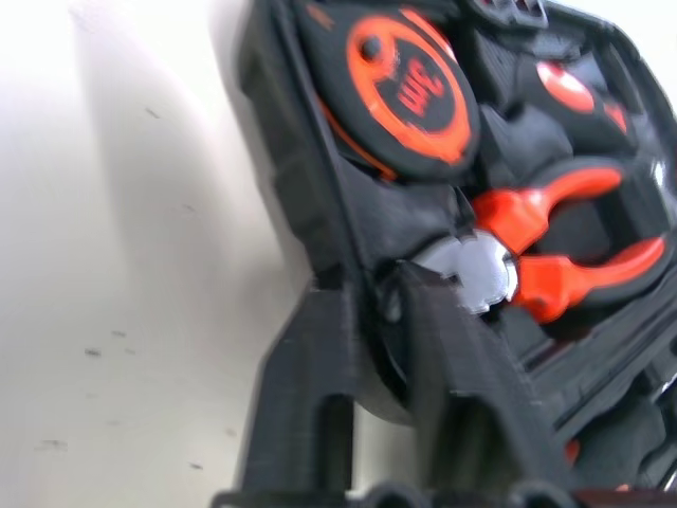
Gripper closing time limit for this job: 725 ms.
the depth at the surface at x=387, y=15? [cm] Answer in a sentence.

The surface at x=387, y=15 sits 11.8 centimeters from the camera.

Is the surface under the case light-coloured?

Yes, it is whitish.

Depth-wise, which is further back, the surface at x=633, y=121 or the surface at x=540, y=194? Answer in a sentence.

Between the surface at x=633, y=121 and the surface at x=540, y=194, the more distant from the lens is the surface at x=633, y=121.

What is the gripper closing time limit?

The gripper closing time limit is 725 ms.

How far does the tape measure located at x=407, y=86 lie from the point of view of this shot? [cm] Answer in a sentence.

By my estimate, the tape measure located at x=407, y=86 is 11.3 centimeters from the camera.

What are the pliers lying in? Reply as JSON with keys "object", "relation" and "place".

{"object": "pliers", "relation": "in", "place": "black tool case"}

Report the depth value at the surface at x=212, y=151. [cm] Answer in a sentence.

In this image, the depth of the surface at x=212, y=151 is roughly 11.7 centimeters.

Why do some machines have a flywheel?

A flywheel stores rotational energy and helps keep a machine's speed steady.

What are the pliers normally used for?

Pliers are normally used for gripping, bending or cutting things such as wire.

